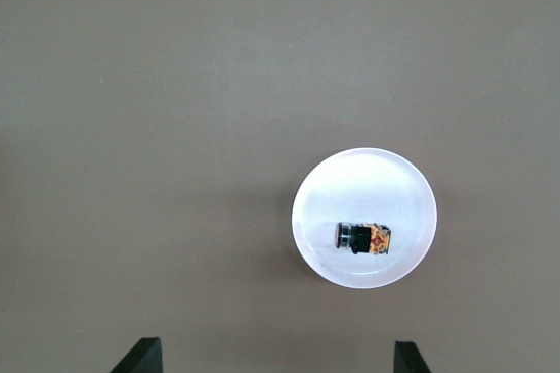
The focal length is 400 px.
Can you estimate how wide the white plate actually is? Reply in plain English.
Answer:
Edge to edge, the white plate spans 185 mm.
